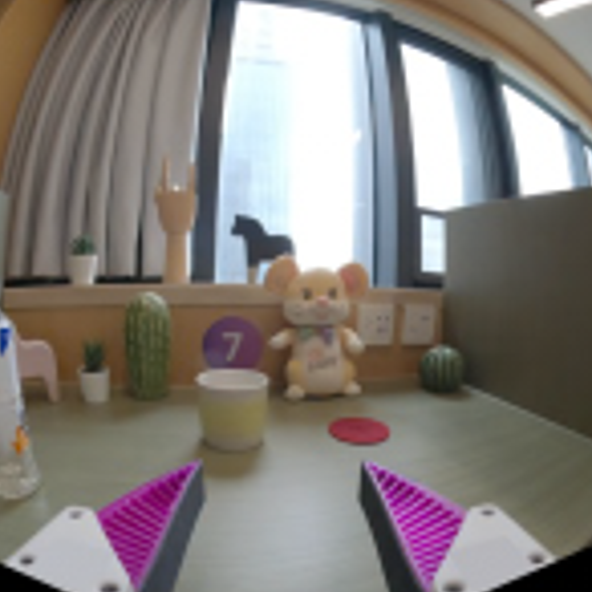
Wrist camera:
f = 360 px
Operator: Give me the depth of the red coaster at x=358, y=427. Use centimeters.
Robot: 48.9 centimeters.
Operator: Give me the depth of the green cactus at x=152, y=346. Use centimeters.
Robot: 55.5 centimeters.
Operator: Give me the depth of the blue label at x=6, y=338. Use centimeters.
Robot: 23.4 centimeters.
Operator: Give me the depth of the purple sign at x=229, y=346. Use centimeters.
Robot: 67.9 centimeters.
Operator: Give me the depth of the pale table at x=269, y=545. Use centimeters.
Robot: 23.7 centimeters.
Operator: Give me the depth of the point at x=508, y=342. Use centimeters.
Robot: 59.3 centimeters.
